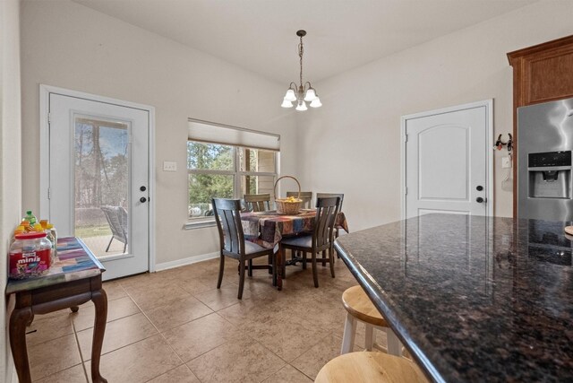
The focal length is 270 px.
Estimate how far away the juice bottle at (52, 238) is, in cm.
167.7
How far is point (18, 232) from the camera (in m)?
1.434
